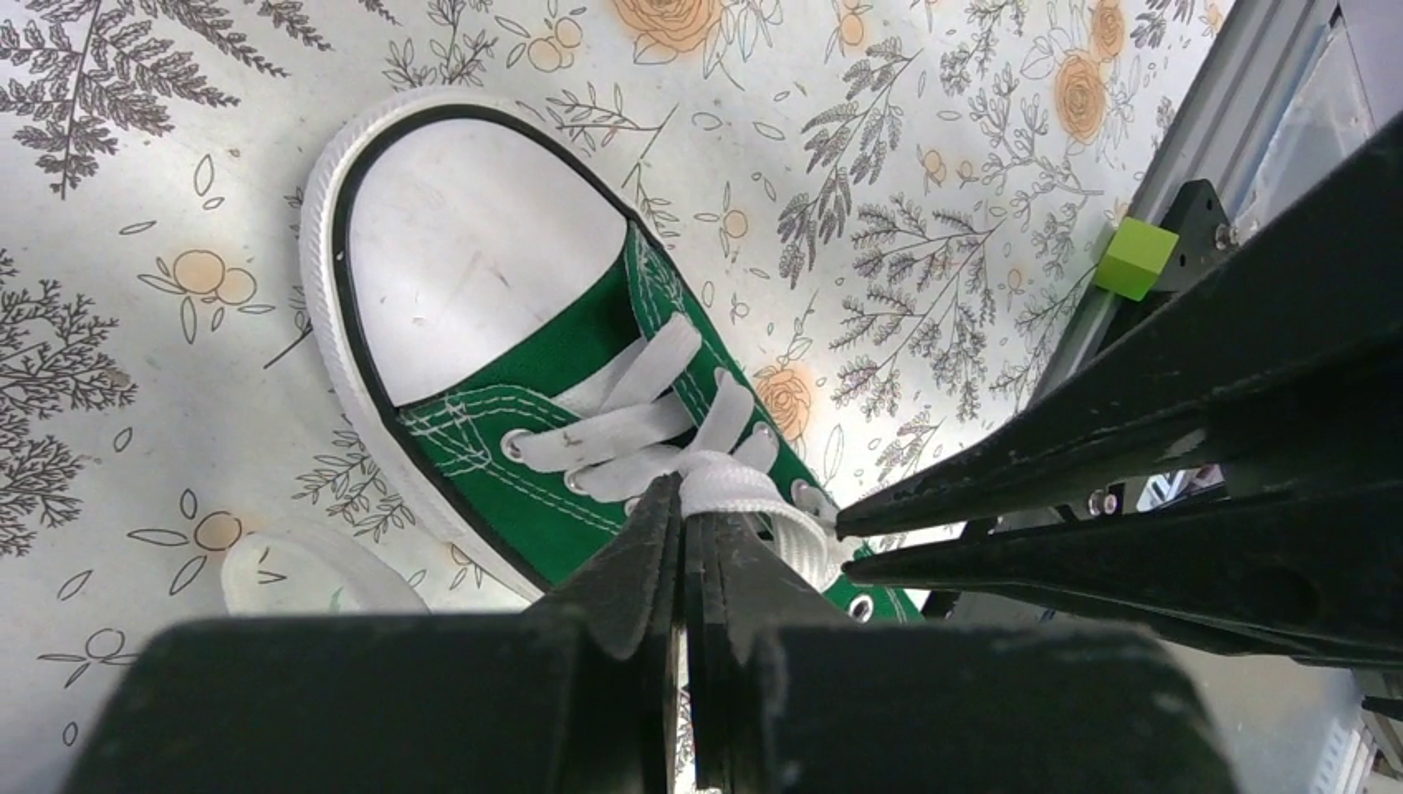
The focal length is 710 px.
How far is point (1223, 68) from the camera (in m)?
0.396
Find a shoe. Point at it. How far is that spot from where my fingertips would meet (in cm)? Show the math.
Where the fingertips would meet: at (694, 494), depth: about 14.9 cm
Shoe: at (538, 379), depth: about 16.3 cm
Ahead = object depth - fingertip depth = 16.3 - 14.9 = 1.4 cm
Right of the fingertips: about -3.6 cm
Down from the fingertips: about -2.4 cm
Total distance = sqrt(ahead^2 + right^2 + down^2) = sqrt(1.4^2 + (-3.6)^2 + (-2.4)^2) = 4.5 cm
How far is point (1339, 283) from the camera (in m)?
0.084
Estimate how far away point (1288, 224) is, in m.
0.089
